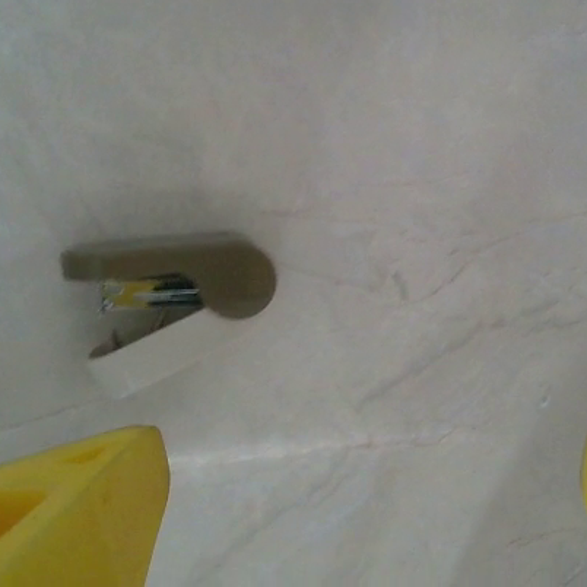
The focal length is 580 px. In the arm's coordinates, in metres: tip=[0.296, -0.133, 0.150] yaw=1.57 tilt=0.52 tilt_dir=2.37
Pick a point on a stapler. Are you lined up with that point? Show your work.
Stapler: pixel (167, 307)
Going straight down, the gripper lands at: (255, 318)
Offset right in the image ≈ -0.027 m
Offset up in the image ≈ 0.004 m
Image right, in the arm's axes = (cos(yaw), sin(yaw)) = (cos(1.57), sin(1.57)) = (0.001, 1.000)
Image up, in the arm's axes = (-sin(yaw), cos(yaw)) = (-1.000, 0.001)
Move = offset right × image right + offset up × image up = -0.027 × (0.001, 1.000) + 0.004 × (-1.000, 0.001) = (-0.004, -0.027) m
New position = tip + move = (0.296, -0.133) + (-0.004, -0.027) = (0.292, -0.160) m
Distance to move = √((-0.004)² + (-0.027)²) = 0.027 m
Lined up (within 0.02 m)? 0.027 ≥ 0.02, so no
